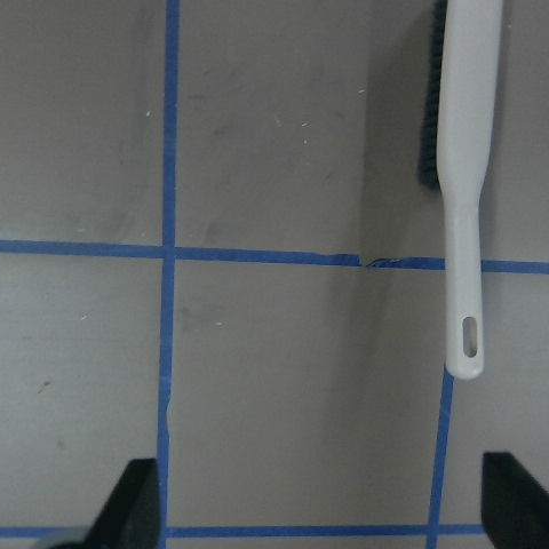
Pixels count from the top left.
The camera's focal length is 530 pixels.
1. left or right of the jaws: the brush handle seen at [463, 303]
Right.
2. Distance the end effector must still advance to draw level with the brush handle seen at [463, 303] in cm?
20.4 centimetres.
